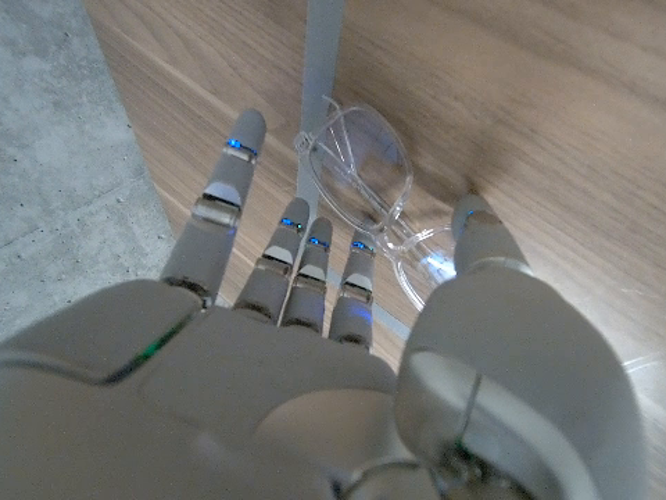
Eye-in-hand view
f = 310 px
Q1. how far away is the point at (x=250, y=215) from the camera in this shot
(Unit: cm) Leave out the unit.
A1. 29.0

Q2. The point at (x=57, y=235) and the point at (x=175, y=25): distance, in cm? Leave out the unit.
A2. 25.9

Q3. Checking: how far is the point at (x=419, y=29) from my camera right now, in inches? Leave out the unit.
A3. 4.7

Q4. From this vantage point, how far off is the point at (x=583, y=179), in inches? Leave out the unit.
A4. 4.4

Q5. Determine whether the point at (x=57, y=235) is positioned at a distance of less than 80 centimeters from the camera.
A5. Yes.

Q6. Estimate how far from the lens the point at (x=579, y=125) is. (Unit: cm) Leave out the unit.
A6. 10.3

